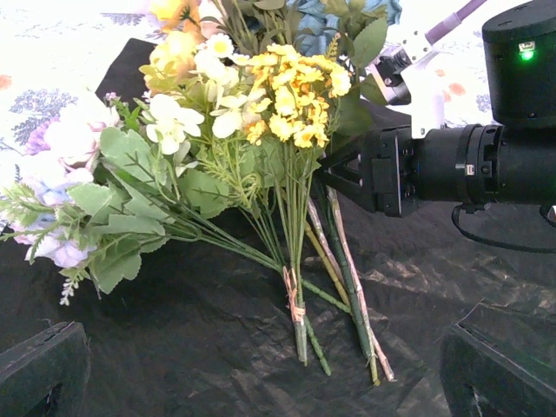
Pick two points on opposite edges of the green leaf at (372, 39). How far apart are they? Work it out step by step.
Real span ≈ 5.1 cm
Edges: (351, 61), (387, 25)
Apparent span = sqrt((387 - 351)^2 + (61 - 25)^2) = 51 px
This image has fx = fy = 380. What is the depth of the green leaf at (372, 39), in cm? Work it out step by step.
Depth = focal length * real span / apparent span = 380 * 5.1 / 51 = 38.0 cm
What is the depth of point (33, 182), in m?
0.24
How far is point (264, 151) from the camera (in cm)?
33.1
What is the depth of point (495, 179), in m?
0.25
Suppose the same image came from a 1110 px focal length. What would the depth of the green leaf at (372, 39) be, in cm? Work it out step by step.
Depth = focal length * real span / apparent span = 1110 * 5.1 / 51 = 111.0 cm
